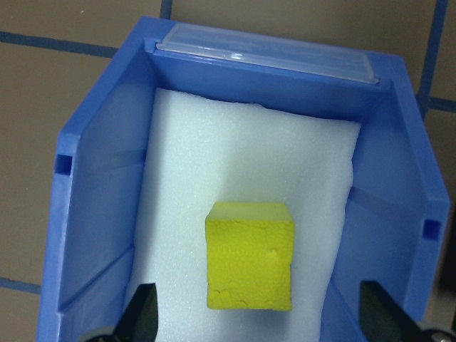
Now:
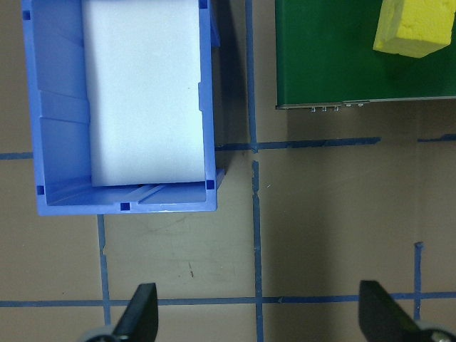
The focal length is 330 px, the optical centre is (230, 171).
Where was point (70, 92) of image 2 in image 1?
[113, 254]
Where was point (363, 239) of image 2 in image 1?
out of view
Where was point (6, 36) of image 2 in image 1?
[22, 104]
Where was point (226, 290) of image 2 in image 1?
out of view
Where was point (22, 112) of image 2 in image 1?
[26, 222]
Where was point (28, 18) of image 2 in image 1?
[69, 170]
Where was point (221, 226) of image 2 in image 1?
out of view
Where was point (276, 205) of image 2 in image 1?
out of view
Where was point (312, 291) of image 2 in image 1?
out of view
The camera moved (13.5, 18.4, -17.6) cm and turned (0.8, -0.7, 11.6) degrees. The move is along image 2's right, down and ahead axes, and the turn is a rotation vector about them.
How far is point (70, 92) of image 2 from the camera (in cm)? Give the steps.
In image 1: (113, 254)
Lens distortion: small
Corrected for the turn = (113, 254) rotated by (-0.8, 0.7, -11.6) degrees = (137, 280)
Disparity in y = 280 - 92 = 188 px
Pixels from centre = 280 - 171 = 109 px
Depth = (focal length * move down - pixels from centre * move ahead) / disparity = (330 * 18.4 - 109 * (-17.6)) / 188 = (6072 - (-1918.4)) / 188 = 7990.4 / 188 = 42.5 cm
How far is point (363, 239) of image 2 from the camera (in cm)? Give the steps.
In image 1: out of view, so can't triangulate
Depth ~ 49.4 cm
